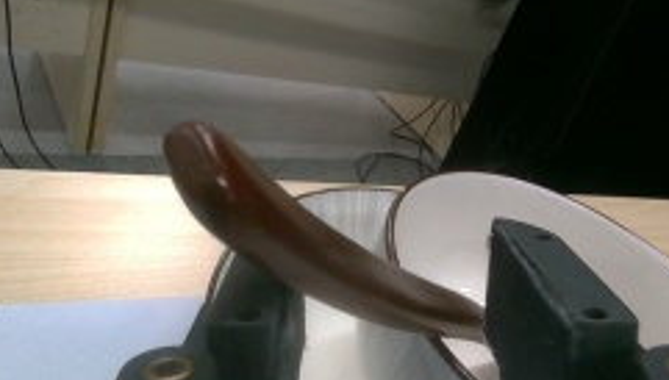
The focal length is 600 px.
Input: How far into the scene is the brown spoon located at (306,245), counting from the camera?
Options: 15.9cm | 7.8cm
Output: 7.8cm
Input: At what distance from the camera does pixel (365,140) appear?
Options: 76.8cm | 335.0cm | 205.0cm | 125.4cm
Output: 205.0cm
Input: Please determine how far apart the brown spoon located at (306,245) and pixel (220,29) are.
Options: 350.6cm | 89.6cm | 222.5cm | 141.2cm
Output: 141.2cm
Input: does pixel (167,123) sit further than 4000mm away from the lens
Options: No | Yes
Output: No
